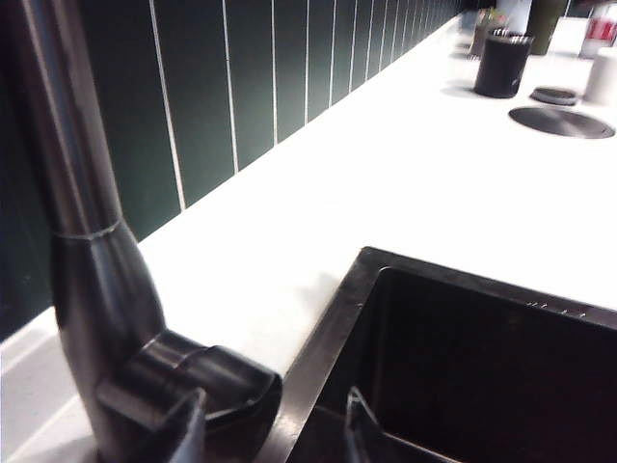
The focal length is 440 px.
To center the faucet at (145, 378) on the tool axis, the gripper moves 6.1 cm to the left and 5.9 cm down.
